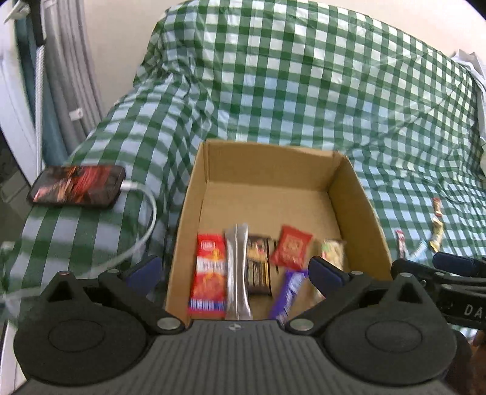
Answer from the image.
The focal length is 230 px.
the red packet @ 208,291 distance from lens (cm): 30.1
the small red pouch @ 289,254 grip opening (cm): 5.1
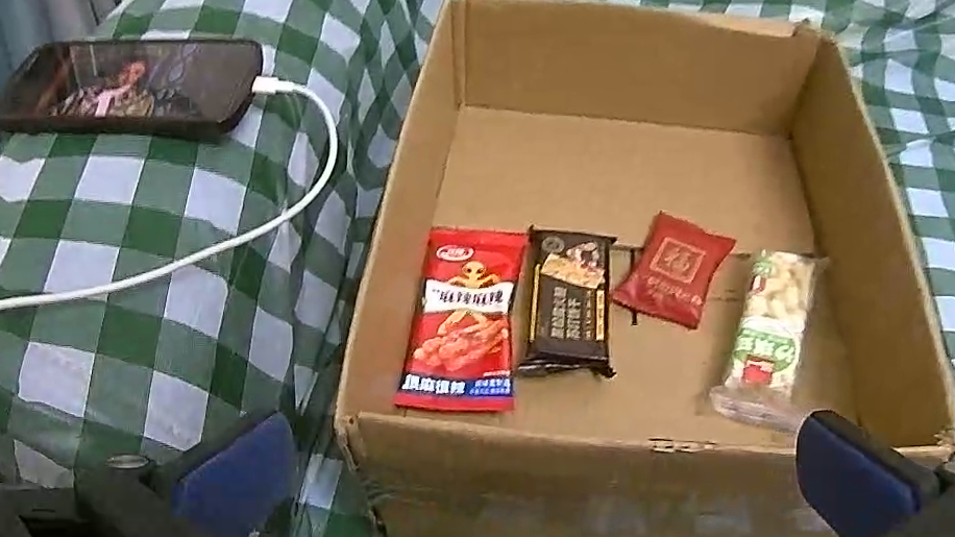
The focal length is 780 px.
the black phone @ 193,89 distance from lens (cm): 38.7
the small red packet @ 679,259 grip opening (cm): 4.9
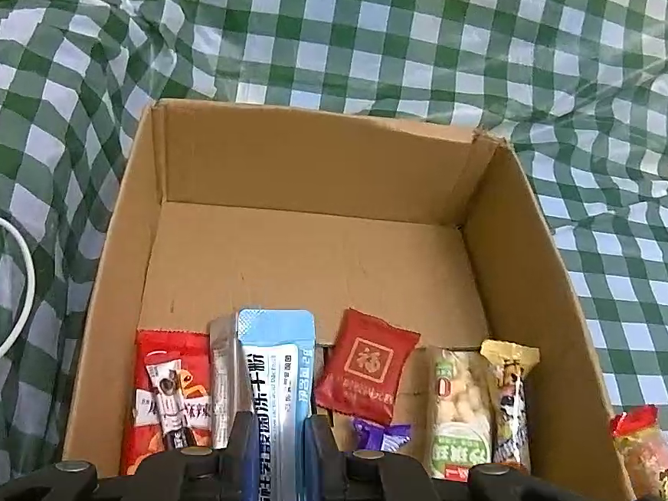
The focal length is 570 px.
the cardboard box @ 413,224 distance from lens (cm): 48.5
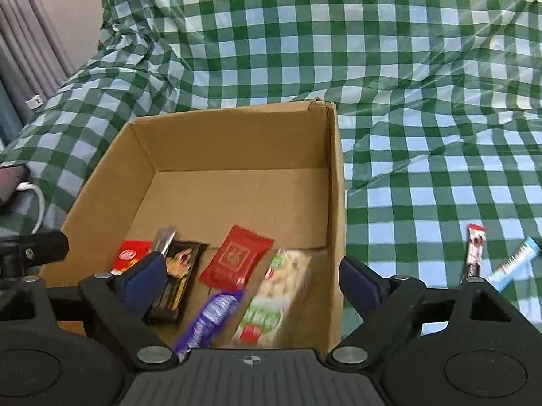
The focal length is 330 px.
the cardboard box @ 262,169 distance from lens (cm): 45.9
